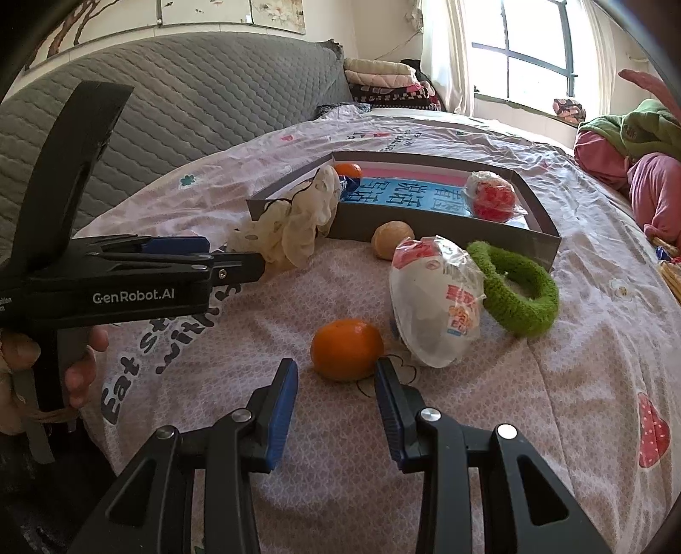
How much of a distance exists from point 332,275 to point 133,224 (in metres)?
0.374

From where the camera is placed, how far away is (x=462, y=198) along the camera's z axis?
27.7 centimetres

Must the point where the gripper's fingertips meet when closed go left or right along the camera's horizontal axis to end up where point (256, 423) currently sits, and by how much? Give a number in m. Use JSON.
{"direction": "left", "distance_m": 0.027}

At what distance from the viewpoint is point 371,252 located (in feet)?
0.667

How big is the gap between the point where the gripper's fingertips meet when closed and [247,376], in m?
0.053

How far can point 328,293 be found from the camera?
0.580ft

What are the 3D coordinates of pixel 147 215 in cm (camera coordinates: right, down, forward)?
(-32.3, -13.9, 34.0)

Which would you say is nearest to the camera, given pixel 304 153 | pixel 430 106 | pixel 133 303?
pixel 133 303

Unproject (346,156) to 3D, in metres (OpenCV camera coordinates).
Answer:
(0.014, -0.238, 0.392)

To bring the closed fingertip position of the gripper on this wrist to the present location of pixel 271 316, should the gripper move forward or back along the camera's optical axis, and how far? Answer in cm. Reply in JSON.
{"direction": "forward", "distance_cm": 4.4}

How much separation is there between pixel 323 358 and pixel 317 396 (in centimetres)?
2.0

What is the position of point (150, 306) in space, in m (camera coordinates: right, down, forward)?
(-0.073, 0.003, 0.083)

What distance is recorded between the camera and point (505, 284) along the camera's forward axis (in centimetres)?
12.3

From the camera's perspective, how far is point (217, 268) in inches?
5.05

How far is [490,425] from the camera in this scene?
9.8 centimetres

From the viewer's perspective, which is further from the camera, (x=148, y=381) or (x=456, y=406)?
(x=148, y=381)

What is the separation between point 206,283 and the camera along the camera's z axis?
99 mm

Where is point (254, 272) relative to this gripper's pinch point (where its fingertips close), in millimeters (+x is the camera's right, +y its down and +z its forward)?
(-53, -52, 27)

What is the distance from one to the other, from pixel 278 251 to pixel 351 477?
14.3 cm

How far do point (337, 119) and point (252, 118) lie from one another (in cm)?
34.0

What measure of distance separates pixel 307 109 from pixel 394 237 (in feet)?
4.345

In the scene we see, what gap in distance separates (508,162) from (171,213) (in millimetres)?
665

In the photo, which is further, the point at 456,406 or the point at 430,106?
the point at 430,106

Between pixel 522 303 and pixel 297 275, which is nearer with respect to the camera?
pixel 522 303

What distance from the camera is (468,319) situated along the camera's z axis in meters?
0.105

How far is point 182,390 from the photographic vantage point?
13.0cm

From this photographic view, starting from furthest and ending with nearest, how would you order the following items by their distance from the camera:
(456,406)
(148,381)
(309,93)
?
1. (309,93)
2. (148,381)
3. (456,406)
